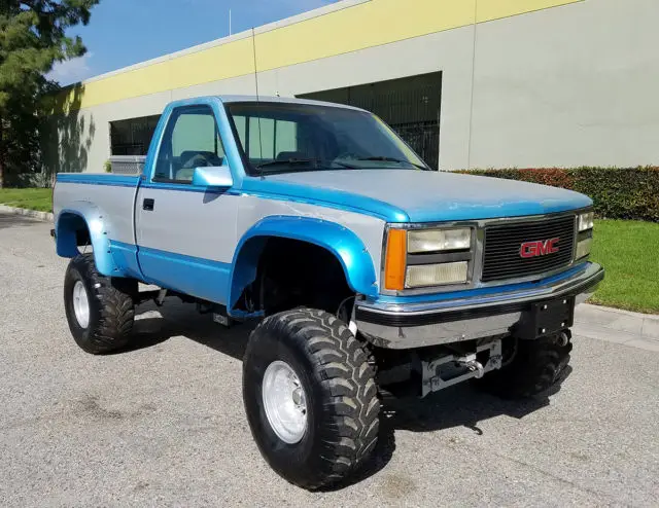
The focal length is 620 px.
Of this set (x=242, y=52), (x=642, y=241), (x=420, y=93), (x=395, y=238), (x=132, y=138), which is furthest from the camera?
(x=132, y=138)

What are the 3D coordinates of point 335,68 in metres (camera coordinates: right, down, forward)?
(0.17, -5.48, 18.17)

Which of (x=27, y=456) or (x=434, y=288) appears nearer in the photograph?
(x=434, y=288)

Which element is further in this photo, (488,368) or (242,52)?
(242,52)

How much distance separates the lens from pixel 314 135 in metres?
4.28

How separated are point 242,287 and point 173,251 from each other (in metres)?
0.85

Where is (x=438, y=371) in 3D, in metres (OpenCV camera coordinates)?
(0.63, 0.69, 3.60)

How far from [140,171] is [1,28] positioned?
28617mm

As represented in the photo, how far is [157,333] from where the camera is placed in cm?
596

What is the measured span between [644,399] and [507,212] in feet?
7.08

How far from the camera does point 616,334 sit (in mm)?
5754

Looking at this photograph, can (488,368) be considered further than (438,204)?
Yes

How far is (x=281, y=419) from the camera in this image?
3.37 m

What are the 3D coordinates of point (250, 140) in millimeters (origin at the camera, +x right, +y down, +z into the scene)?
(-512, -740, 4004)

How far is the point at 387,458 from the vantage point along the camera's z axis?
137 inches

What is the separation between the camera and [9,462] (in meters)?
3.43

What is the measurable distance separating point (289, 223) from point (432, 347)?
1.02 meters

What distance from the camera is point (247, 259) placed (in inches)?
143

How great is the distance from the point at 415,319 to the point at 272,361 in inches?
35.3

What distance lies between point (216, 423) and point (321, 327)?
1296mm

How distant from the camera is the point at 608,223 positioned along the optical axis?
1088cm

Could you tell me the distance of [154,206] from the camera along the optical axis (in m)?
4.45

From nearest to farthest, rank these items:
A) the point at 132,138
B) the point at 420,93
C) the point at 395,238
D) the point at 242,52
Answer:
the point at 395,238, the point at 420,93, the point at 242,52, the point at 132,138
